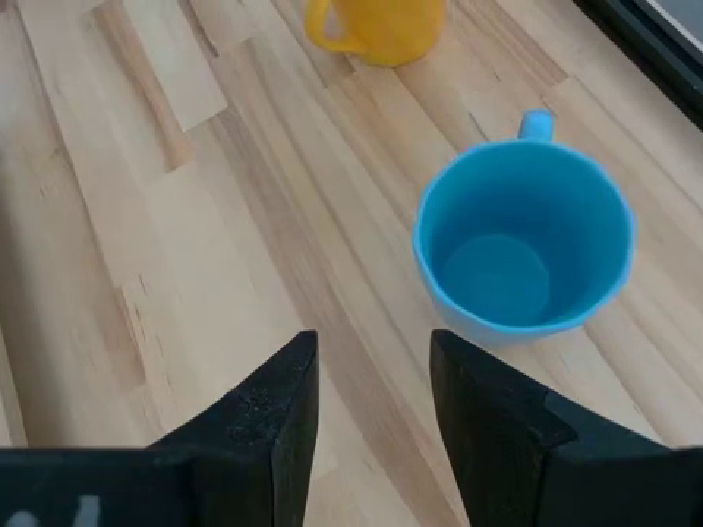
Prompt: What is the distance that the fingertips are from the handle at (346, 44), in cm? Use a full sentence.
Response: Distance from the claw tips to the handle at (346, 44) is estimated at 27.2 cm.

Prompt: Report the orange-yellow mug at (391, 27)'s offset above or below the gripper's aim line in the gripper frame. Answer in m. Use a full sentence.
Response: The up/down move of the end effector in its own frame that lines it up with the orange-yellow mug at (391, 27) is 0.095 m up.

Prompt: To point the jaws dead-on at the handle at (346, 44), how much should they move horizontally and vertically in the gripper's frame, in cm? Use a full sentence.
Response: In the gripper's frame, pointing the fingers straight at the handle at (346, 44) calls for a shift of 0.4 cm to the left and 8.5 cm up.

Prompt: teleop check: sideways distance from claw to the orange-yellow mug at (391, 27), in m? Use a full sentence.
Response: Laterally, the orange-yellow mug at (391, 27) lies away from the gripper tips by 0.026 m to the right.

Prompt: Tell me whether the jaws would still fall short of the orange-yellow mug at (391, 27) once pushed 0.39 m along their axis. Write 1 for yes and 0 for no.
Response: 0

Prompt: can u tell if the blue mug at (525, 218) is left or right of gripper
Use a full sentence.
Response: To grasp the blue mug at (525, 218), the jaws have to slide right.

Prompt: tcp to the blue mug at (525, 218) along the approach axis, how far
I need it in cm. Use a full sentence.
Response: The fingertips would come level with the blue mug at (525, 218) after a forward move of 16.1 cm.

